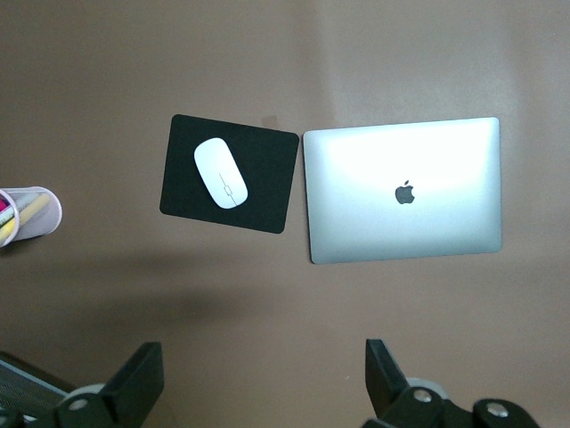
Tell me how far into the scene the point at (469, 390) sits, measured from the camera. Give it in m. Answer: Approximately 0.57 metres.
What's the camera's distance to the point at (252, 397) in m? Answer: Roughly 0.59 metres from the viewpoint.
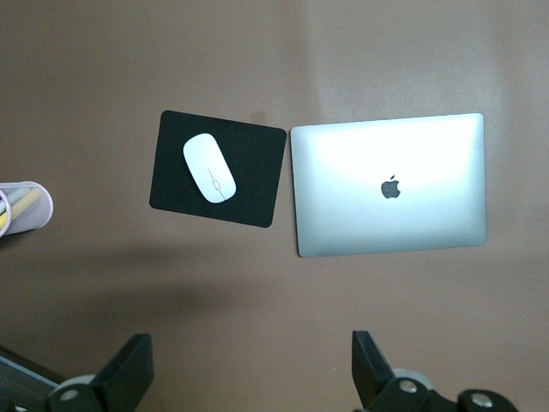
Tell me how far into the scene the point at (161, 226) sits, measured from the camera. Give it in m. Answer: Approximately 0.56 metres.
What's the camera's distance to the point at (7, 109) in m? Answer: Roughly 0.56 metres from the viewpoint.
